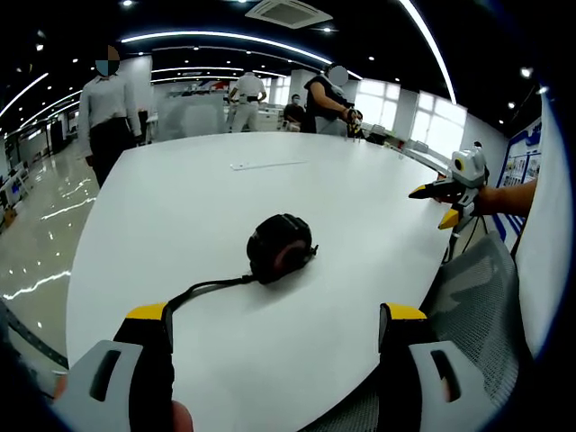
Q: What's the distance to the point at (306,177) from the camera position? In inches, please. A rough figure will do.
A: 24in.
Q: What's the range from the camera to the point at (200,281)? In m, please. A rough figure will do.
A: 0.24m.
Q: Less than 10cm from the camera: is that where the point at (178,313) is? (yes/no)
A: No.
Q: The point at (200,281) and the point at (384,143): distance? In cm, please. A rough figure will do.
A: 230cm.
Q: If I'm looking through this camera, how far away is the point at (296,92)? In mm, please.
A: 5363mm.
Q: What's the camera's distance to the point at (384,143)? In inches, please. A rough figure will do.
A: 74in.
